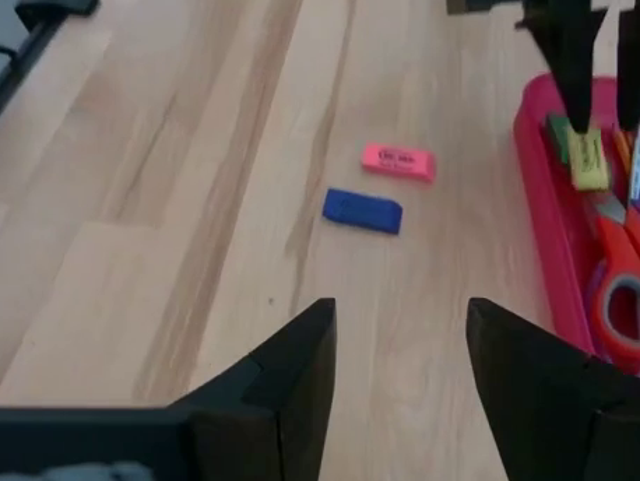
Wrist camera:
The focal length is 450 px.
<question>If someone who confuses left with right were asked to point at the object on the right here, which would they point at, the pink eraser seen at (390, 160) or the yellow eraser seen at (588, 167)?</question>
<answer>The pink eraser.</answer>
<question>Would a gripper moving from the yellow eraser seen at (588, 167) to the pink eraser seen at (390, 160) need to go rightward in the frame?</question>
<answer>No.</answer>
